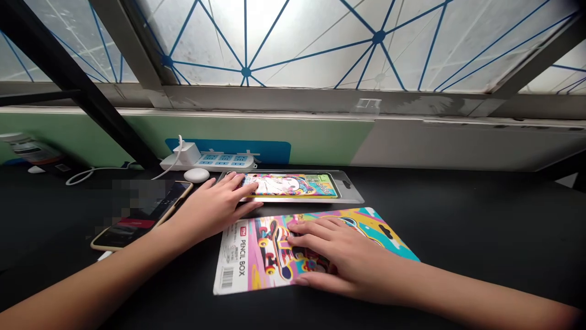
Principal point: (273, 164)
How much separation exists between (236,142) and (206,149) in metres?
0.095

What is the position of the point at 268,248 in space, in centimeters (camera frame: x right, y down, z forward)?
(-0.8, 17.2, 22.2)

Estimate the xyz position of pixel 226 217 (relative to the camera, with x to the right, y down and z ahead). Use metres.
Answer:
(-0.068, 0.103, 0.209)

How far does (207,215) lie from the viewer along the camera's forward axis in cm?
19.7

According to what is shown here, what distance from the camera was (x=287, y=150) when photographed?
1.362 ft

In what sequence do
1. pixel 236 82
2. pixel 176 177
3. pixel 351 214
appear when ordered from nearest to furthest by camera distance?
pixel 351 214 < pixel 236 82 < pixel 176 177

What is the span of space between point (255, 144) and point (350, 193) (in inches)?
11.18

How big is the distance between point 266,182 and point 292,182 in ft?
0.182

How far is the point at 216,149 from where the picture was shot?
0.414 m

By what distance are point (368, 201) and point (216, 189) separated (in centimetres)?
41.9

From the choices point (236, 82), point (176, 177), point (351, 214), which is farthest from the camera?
point (176, 177)

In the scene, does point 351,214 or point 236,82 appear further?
point 236,82

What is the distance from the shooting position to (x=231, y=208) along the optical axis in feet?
0.724

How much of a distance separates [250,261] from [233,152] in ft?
1.070

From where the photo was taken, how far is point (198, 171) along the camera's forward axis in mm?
347

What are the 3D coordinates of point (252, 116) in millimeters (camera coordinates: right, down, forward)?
(-54, -161, 368)

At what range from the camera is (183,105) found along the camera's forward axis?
14.80 inches

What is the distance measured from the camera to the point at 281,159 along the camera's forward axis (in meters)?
0.439

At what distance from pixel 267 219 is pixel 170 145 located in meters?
0.372

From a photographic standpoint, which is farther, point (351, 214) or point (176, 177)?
point (176, 177)

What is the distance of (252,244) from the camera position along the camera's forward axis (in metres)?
0.226

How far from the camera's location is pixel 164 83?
1.121ft
